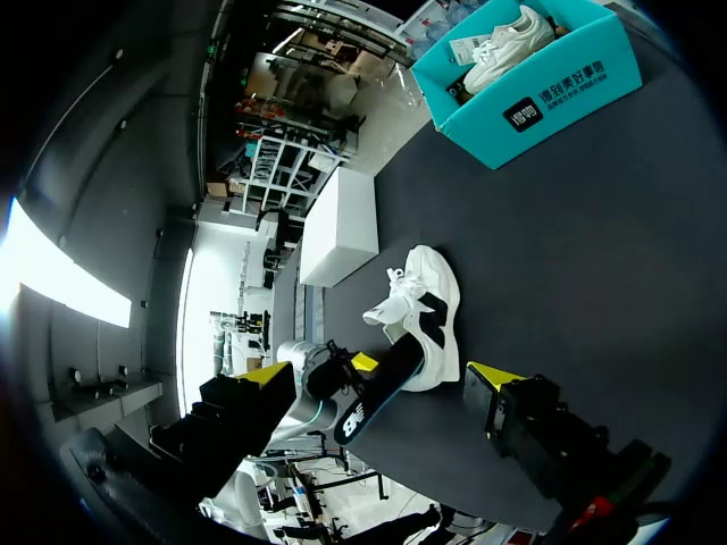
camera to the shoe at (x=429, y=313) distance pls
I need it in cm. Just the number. 41.6
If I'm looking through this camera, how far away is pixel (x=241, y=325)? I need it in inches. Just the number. 62.6
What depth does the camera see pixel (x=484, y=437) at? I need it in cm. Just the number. 32.8
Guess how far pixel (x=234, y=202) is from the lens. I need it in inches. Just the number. 166.5
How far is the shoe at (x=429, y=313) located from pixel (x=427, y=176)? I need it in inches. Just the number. 13.9
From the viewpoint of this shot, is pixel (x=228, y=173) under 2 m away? Nope.
